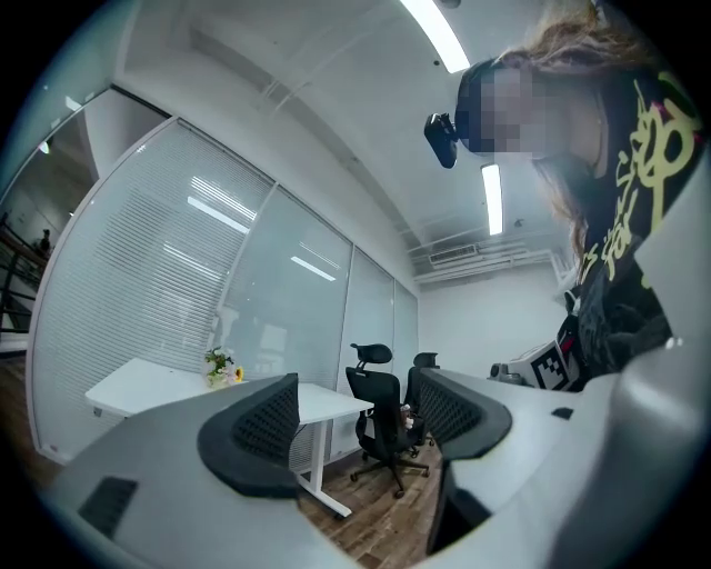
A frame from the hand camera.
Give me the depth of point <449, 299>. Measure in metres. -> 3.40
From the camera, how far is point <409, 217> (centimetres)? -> 287
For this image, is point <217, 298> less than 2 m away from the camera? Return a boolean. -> true
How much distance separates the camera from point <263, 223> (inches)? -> 46
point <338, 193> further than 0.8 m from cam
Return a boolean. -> true
